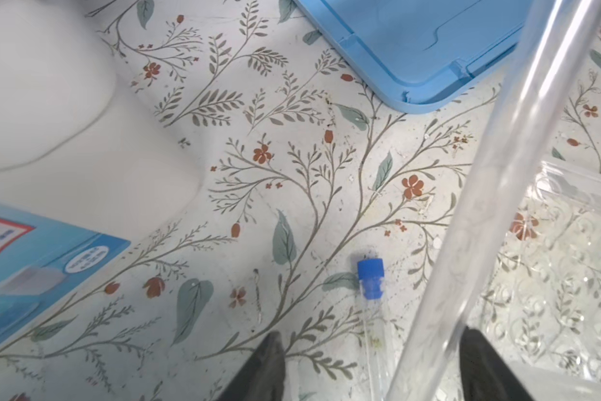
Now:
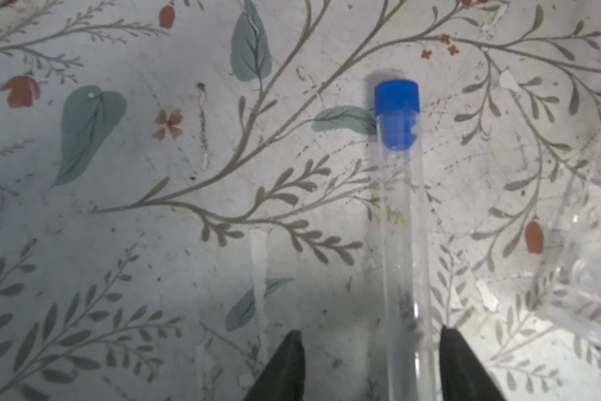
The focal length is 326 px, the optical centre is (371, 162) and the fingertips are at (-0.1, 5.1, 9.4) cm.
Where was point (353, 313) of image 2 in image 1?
out of view
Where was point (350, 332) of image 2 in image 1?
out of view
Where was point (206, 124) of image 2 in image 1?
[260, 294]
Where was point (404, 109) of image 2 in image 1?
[374, 277]
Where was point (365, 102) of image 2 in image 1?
[352, 269]
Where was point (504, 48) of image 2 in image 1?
[434, 223]
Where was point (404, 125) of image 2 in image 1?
[375, 286]
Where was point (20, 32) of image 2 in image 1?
[154, 250]
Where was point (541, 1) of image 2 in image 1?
[454, 190]
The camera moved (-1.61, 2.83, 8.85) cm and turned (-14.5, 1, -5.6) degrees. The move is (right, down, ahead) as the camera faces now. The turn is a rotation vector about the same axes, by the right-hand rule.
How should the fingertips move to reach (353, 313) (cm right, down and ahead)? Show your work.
Match in image 1: out of view, so can't triangulate
Depth ≈ 10.8 cm
Right of the camera ≈ -0.6 cm
Down from the camera ≈ 4.7 cm
Offset = (right, down, depth) − fingertips = (-0.6, 4.7, 10.8) − (-0.1, 5.1, 9.4) = (-0.5, -0.4, 1.4) cm
Between the fingers? maybe
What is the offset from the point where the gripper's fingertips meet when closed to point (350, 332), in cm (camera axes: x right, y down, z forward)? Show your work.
Match in image 1: out of view, so can't triangulate
Depth ≈ 10.7 cm
Right of the camera ≈ -0.7 cm
Down from the camera ≈ 5.2 cm
Offset = (right, down, depth) − fingertips = (-0.7, 5.2, 10.7) − (-0.1, 5.1, 9.4) = (-0.6, 0.1, 1.3) cm
Between the fingers? maybe
